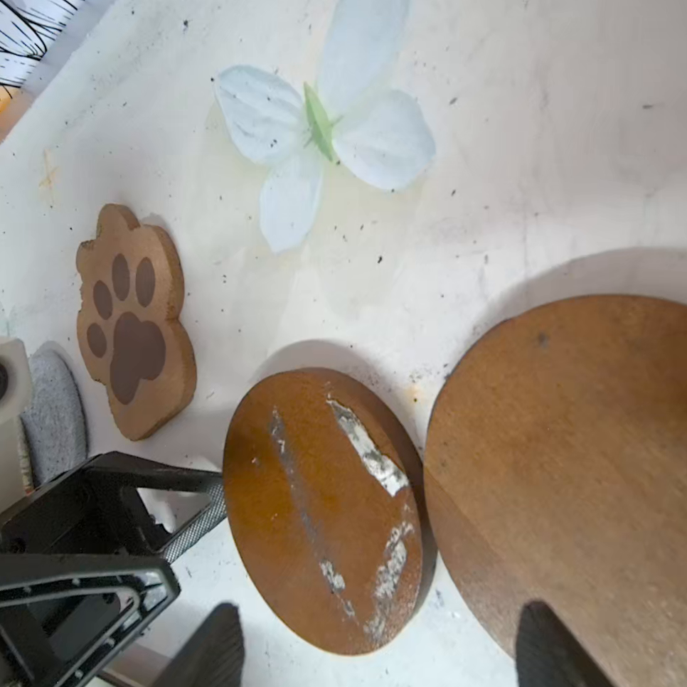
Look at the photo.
Query: Must the end effector translate rightward to align with the brown paw-shaped coaster at x=134, y=338? Format: JSON
Result: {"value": false}
Query: Give me the in-plane correction for aiming the gripper at the plain brown disc at x=651, y=481. Measure in mm. No need to be exact. Format: JSON Use signs: + is right and up.
Result: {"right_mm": 69, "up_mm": 8}
Query: In the approach direction, what's the distance between the fingertips and the plain brown disc at x=651, y=481, in mm? No need to be exact. Format: JSON
Result: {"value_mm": 31}
Query: How much does the wrist need to advance for the fingertips to be even with the brown paw-shaped coaster at x=134, y=338, in mm? No need to be exact. Format: JSON
Result: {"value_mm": 188}
